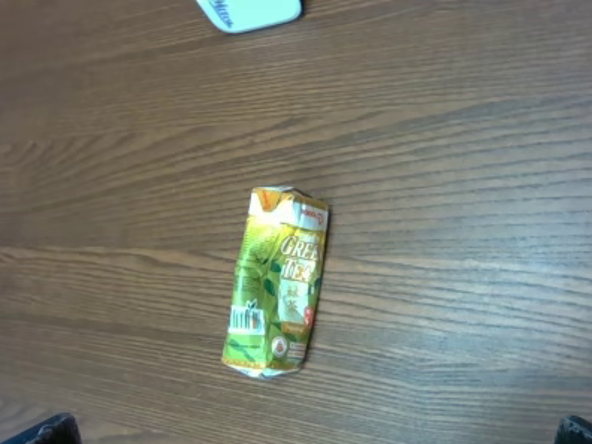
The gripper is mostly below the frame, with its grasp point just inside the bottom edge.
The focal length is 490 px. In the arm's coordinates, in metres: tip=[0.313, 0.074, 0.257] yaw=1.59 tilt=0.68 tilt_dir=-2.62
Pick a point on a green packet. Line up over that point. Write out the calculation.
Green packet: pixel (280, 260)
Spot straight below the gripper: (451, 369)
Offset right in the image: about -0.115 m
Offset up in the image: about 0.076 m
Image right, in the arm's axes = (cos(yaw), sin(yaw)) = (cos(1.59), sin(1.59)) = (-0.019, 1.000)
Image up, in the arm's axes = (-sin(yaw), cos(yaw)) = (-1.000, -0.019)
Move = offset right * image right + offset up * image up = -0.115 * (-0.019, 1.000) + 0.076 * (-1.000, -0.019) = (-0.074, -0.116) m
Goal = tip + move = (0.313, 0.074) + (-0.074, -0.116) = (0.239, -0.042) m
Distance to move = sqrt((-0.074)^2 + (-0.116)^2) = 0.138 m
Lined up before the move (within 0.02 m)? 0.138 >= 0.02, so no
